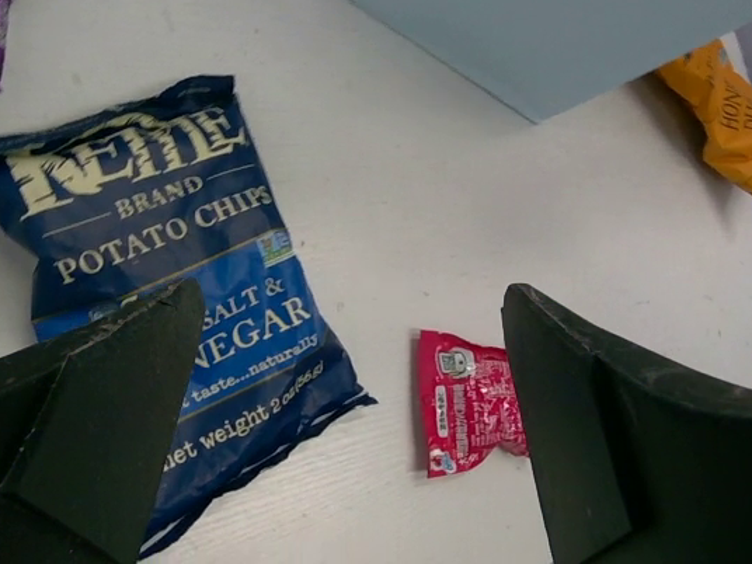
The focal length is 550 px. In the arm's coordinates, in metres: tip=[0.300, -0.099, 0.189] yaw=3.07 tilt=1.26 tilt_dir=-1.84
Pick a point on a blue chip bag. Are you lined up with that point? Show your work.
Blue chip bag: pixel (233, 270)
Spot straight below the gripper: (209, 343)
Gap right in the picture ~ 0.007 m
Gap up in the picture ~ 0.035 m
Picture right, in the arm's axes = (cos(yaw), sin(yaw)) = (cos(3.07), sin(3.07)) = (-0.997, 0.072)
Picture up, in the arm's axes = (-sin(yaw), cos(yaw)) = (-0.072, -0.997)
Move = gap right * picture right + gap up * picture up = 0.007 * (-0.997, 0.072) + 0.035 * (-0.072, -0.997) = (-0.009, -0.034) m
New position = tip + move = (0.300, -0.099) + (-0.009, -0.034) = (0.291, -0.133) m
Length of the move = sqrt((-0.009)**2 + (-0.034)**2) = 0.035 m
Lined up (within 0.02 m)? 0.035 >= 0.02, so no
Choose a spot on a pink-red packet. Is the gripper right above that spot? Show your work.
Pink-red packet: pixel (473, 401)
Spot straight below the gripper: (209, 343)
Gap right in the picture ~ 0.179 m
Gap up in the picture ~ -0.024 m
Picture right, in the arm's axes = (cos(yaw), sin(yaw)) = (cos(3.07), sin(3.07)) = (-0.997, 0.072)
Picture up, in the arm's axes = (-sin(yaw), cos(yaw)) = (-0.072, -0.997)
Move = gap right * picture right + gap up * picture up = 0.179 * (-0.997, 0.072) + (-0.024) * (-0.072, -0.997) = (-0.177, 0.037) m
New position = tip + move = (0.300, -0.099) + (-0.177, 0.037) = (0.123, -0.062) m
Length of the move = sqrt((-0.177)**2 + 0.037**2) = 0.181 m
Lined up (within 0.02 m)? 0.181 >= 0.02, so no
